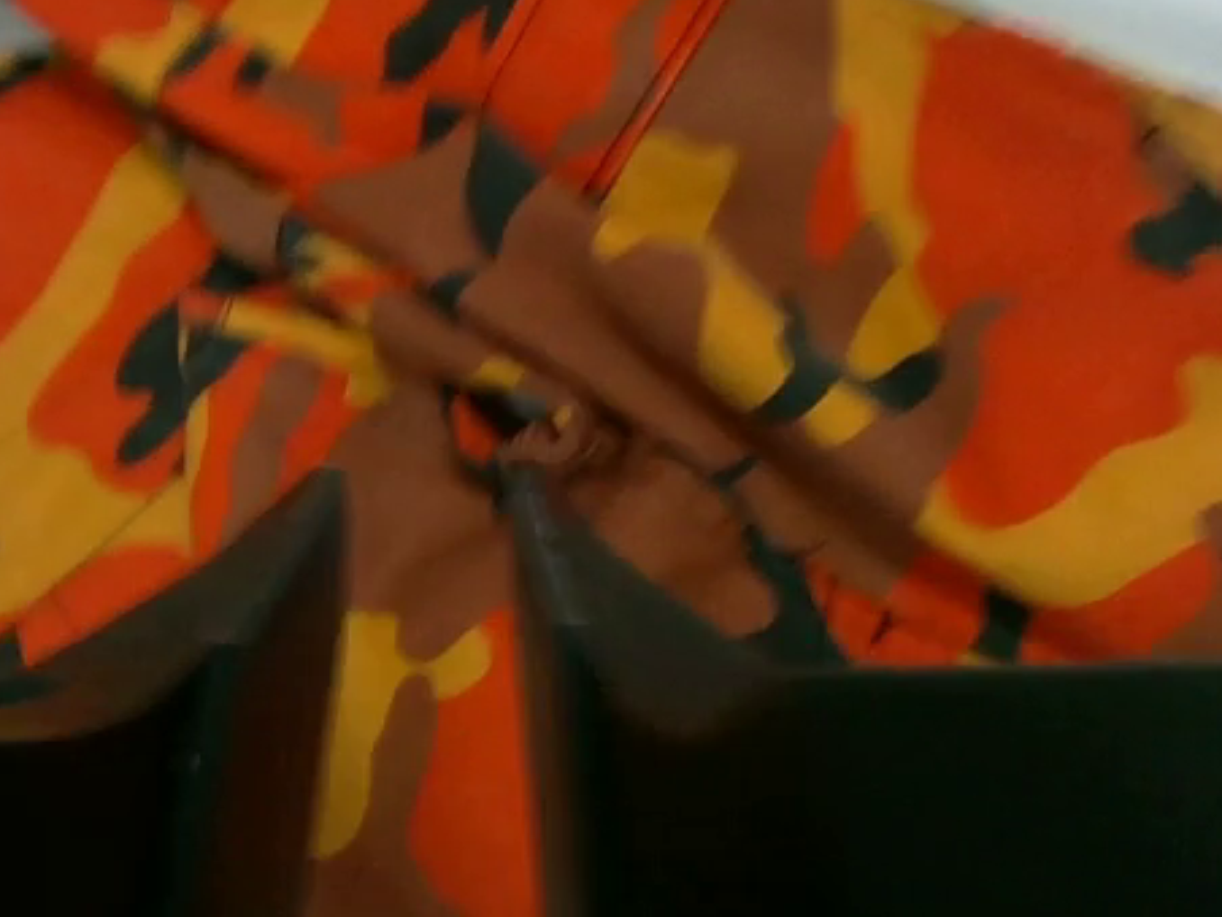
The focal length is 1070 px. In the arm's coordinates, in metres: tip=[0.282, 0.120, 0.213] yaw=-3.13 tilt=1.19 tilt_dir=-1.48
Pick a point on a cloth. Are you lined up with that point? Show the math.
Cloth: at (901, 325)
Going straight down, the gripper lands at: (568, 586)
Error right in the picture ≈ 0.100 m
Error up in the picture ≈ 0.072 m
Picture right, in the arm's axes = (cos(yaw), sin(yaw)) = (cos(-3.13), sin(-3.13)) = (-1.000, -0.012)
Picture up, in the arm's axes = (-sin(yaw), cos(yaw)) = (0.012, -1.000)
Move = error right × picture right + error up × picture up = 0.100 × (-1.000, -0.012) + 0.072 × (0.012, -1.000) = (-0.099, -0.073) m
New position = tip + move = (0.282, 0.120) + (-0.099, -0.073) = (0.183, 0.047) m
Distance to move = √((-0.099)² + (-0.073)²) = 0.123 m
Lined up (within 0.02 m)? 0.123 ≥ 0.02, so no
